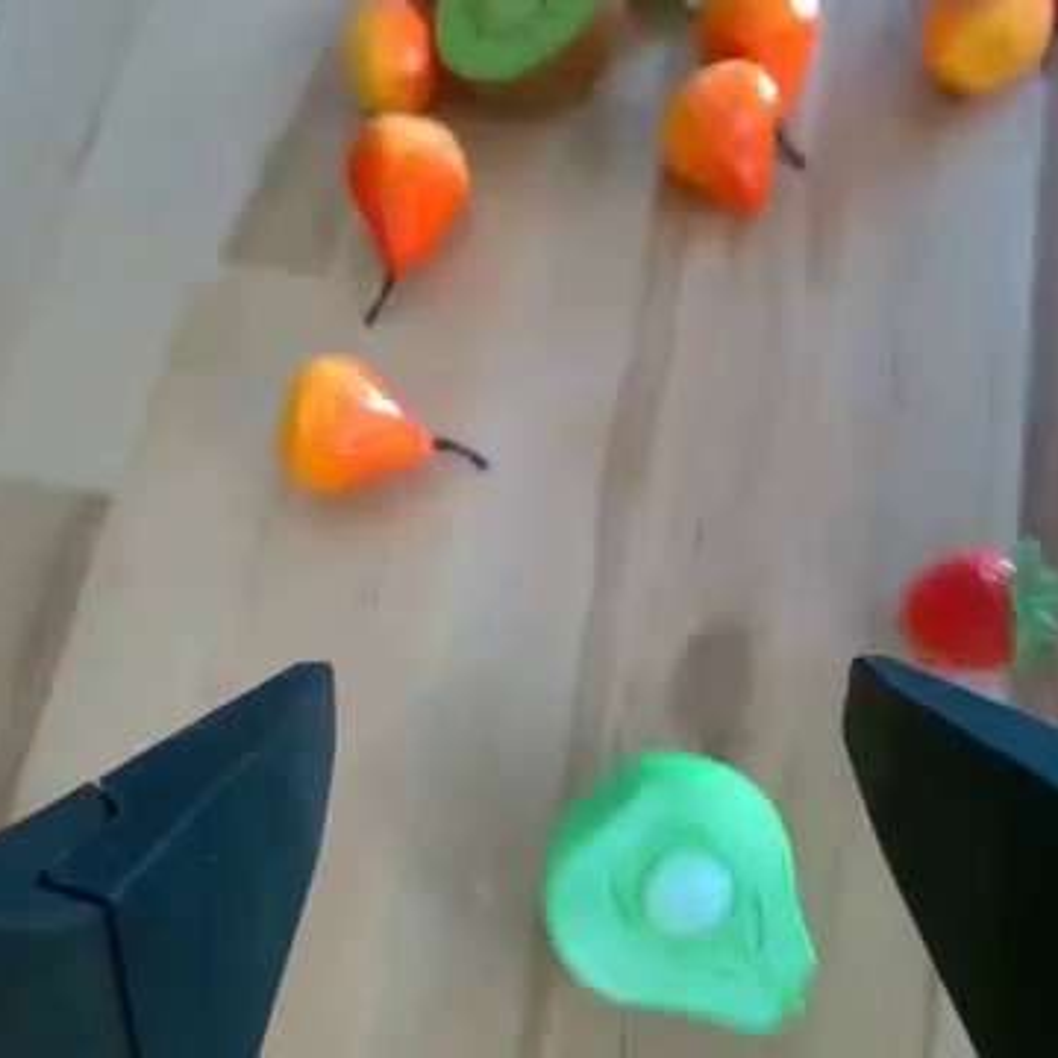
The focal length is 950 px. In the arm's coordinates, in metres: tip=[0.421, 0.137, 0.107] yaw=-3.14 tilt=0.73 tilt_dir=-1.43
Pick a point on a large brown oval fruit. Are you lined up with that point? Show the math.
Large brown oval fruit: at (521, 48)
Going straight down, the gripper lands at: (624, 776)
Gap right in the picture ~ -0.019 m
Gap up in the picture ~ 0.176 m
Picture right, in the arm's axes = (cos(yaw), sin(yaw)) = (cos(-3.14), sin(-3.14)) = (-1.000, -0.002)
Picture up, in the arm's axes = (-sin(yaw), cos(yaw)) = (0.002, -1.000)
Move = gap right * picture right + gap up * picture up = -0.019 * (-1.000, -0.002) + 0.176 * (0.002, -1.000) = (0.019, -0.176) m
Target = tip + move = (0.421, 0.137) + (0.019, -0.176) = (0.440, -0.039) m
Distance to move = sqrt(0.019**2 + (-0.176)**2) = 0.177 m
Lined up (within 0.02 m)? 0.177 >= 0.02, so no
